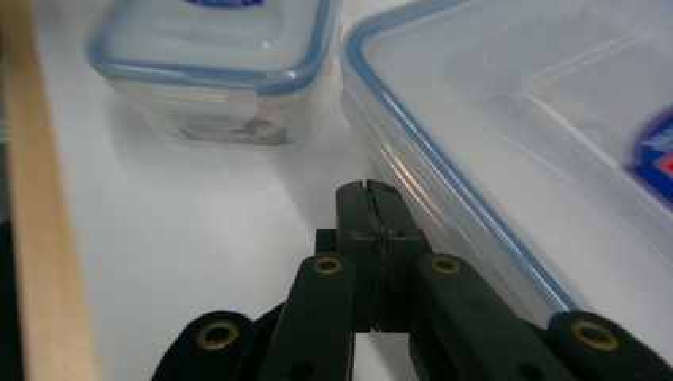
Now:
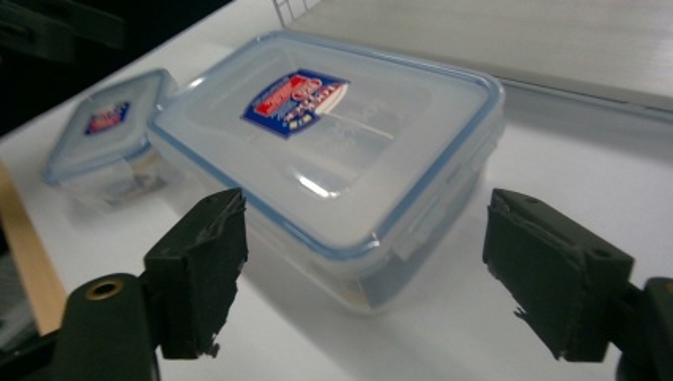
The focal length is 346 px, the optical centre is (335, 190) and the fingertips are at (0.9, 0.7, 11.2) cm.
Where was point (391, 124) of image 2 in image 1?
out of view
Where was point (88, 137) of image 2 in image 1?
[192, 9]
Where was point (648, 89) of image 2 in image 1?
out of view
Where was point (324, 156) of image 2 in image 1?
out of view
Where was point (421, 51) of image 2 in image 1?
out of view
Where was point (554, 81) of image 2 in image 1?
out of view
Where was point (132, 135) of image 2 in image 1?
[276, 45]
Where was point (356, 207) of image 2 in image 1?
out of view
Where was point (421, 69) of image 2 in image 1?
out of view
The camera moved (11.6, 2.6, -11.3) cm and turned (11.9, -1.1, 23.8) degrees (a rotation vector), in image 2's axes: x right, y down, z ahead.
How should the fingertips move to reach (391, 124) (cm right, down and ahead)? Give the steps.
Same point in image 1: out of view, so can't triangulate
Depth by eye ≈ 15.9 cm
Right of the camera = (x - centre x) * depth / focal length = (391 - 335) * 15.9 / 346 = 2.6 cm
Down from the camera = (y - centre y) * depth / focal length = (124 - 190) * 15.9 / 346 = -3.0 cm
Offset = (right, down, depth) - fingertips = (2.6, -3.0, 15.9) - (0.9, 0.7, 11.2) = (1.7, -3.7, 4.7) cm
Is that point where the fingertips would close? no
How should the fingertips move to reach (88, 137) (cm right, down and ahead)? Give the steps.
Same point in image 1: (192, 9)
Lens distortion: small
With the camera's turn undone = (192, 9) rotated by (-11.9, 1.1, -23.8) degrees = (166, 156)
Parallax in x = 166 - 88 = 78 px
Pixels from centre = 166 - 335 = -169 px
Depth = (focal length * move right - pixels from centre * move ahead) / parallax = (346 * 11.6 - (-169) * (-11.3)) / 78 = (4013.6 - 1909.7) / 78 = 2103.9 / 78 = 27.0 cm
Right of the camera ≈ -19.6 cm
Down from the camera ≈ -4.1 cm
Offset = (right, down, depth) - fingertips = (-19.6, -4.1, 27.0) - (0.9, 0.7, 11.2) = (-20.5, -4.8, 15.8) cm
Is that point where the fingertips would close? no
